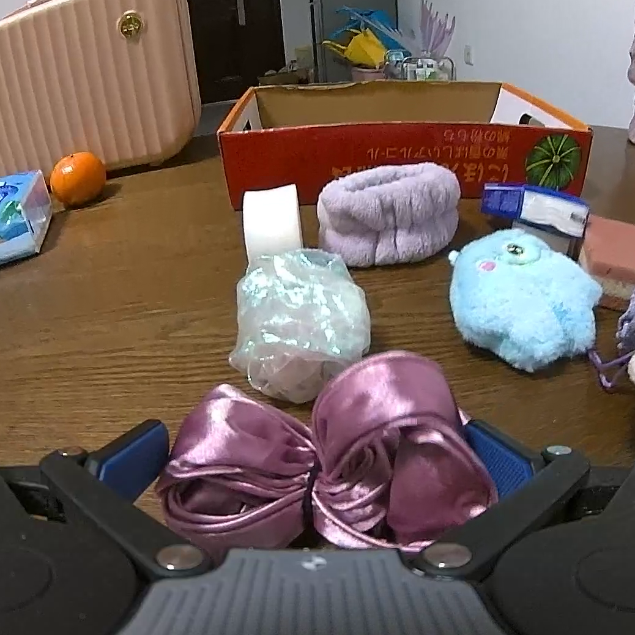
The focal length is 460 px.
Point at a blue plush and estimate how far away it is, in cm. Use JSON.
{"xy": [523, 303], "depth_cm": 20.5}
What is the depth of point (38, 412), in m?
0.211
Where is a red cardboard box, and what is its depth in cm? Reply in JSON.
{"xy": [312, 135], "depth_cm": 33.6}
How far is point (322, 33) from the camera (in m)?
2.534
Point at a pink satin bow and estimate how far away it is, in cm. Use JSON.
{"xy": [387, 467], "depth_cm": 12.0}
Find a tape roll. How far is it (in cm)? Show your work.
Location: (272, 218)
Edges: (244, 226), (299, 220)
Apparent size = sqrt((299 - 244)^2 + (226 - 220)^2) = 55 px
Physical size ≈ 3.1 cm
Distance from the camera = focal length * physical size / apparent size = 460 * 3.1 / 55 = 25.9 cm
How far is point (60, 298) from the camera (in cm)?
29.6
